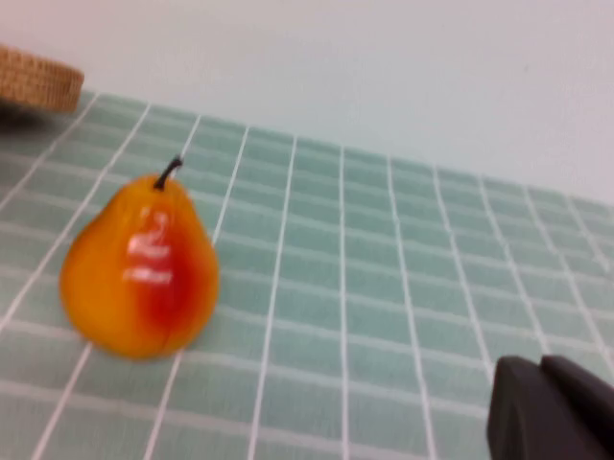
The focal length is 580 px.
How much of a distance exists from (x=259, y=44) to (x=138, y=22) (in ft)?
0.34

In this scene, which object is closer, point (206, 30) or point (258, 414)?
point (258, 414)

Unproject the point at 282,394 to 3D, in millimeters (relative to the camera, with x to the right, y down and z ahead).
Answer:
(-8, 80, 293)

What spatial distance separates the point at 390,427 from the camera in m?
0.29

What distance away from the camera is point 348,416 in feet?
0.96

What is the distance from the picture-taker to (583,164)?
57.9 centimetres

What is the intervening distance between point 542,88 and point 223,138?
0.29 meters

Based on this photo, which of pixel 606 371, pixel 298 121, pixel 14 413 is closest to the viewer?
pixel 14 413

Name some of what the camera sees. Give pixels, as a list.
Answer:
- pear [138, 272]

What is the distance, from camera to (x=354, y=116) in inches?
21.12

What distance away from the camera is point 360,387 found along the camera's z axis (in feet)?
1.02

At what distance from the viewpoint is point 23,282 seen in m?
0.30

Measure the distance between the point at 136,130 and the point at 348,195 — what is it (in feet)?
0.59

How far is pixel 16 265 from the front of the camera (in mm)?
309

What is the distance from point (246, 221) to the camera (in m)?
0.41

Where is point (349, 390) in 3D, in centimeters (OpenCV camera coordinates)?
(2.7, 8.2, 30.7)

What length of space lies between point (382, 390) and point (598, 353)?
7.27 inches

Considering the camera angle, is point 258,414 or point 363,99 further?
point 363,99
